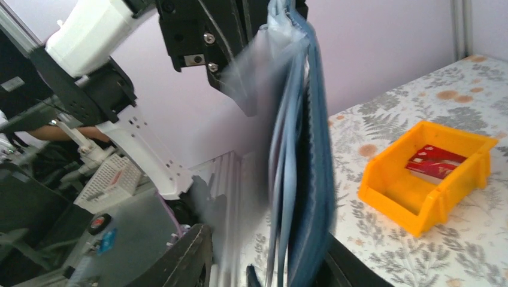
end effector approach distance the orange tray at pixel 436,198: 9in
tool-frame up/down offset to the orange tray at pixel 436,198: 6in down
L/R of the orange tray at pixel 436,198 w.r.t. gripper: Right
